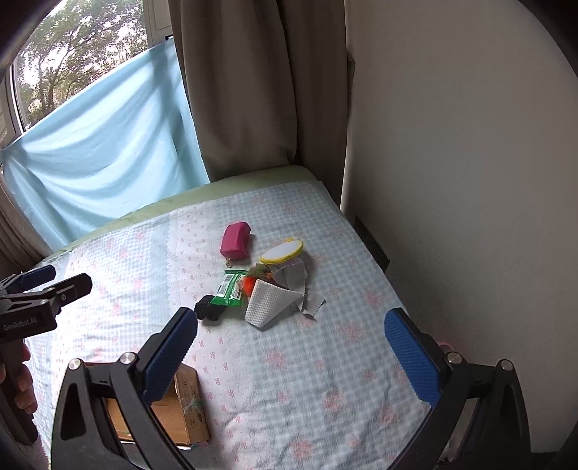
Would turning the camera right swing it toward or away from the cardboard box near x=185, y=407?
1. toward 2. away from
2
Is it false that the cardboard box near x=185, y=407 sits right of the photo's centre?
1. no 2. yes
2
